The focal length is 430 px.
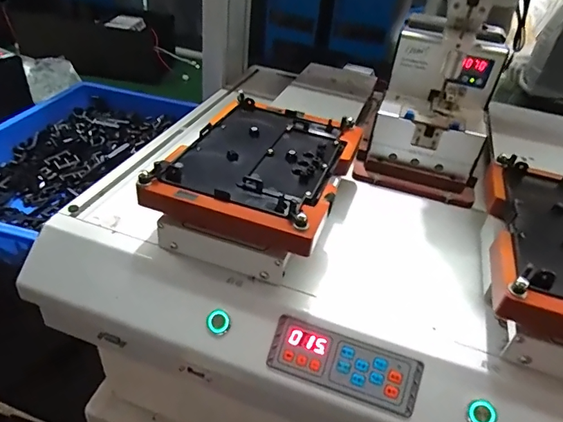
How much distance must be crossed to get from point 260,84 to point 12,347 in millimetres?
929

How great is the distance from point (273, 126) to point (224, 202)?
15.6cm

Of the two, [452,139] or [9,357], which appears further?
[9,357]

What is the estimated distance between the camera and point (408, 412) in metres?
0.326

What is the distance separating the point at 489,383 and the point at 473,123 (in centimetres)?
29.7

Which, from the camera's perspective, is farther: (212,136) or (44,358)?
(44,358)

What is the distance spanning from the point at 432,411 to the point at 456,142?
29.4cm

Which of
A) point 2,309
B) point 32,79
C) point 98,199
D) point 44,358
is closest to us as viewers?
point 98,199

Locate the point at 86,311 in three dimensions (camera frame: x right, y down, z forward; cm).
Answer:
(-18.0, 9.2, 39.6)

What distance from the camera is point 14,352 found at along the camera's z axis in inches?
43.83

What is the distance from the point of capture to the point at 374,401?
1.090 feet

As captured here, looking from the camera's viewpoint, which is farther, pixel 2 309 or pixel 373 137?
pixel 2 309

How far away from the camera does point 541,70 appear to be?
1.202 m

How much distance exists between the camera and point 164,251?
396mm

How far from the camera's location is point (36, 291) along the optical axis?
0.397 m

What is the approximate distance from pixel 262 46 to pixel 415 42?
0.807 m

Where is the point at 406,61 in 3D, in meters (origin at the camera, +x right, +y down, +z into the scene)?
(0.151, -0.182, 0.530)

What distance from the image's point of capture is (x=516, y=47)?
1.287 meters

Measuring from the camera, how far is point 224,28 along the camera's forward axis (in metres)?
0.677

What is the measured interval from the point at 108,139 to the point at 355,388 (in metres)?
0.620

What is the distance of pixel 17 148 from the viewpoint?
2.341 feet

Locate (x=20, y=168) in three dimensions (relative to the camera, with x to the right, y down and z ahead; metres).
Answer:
(-0.414, -0.068, 0.682)

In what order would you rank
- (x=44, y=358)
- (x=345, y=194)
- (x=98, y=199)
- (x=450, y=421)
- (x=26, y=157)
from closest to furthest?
1. (x=450, y=421)
2. (x=98, y=199)
3. (x=345, y=194)
4. (x=26, y=157)
5. (x=44, y=358)
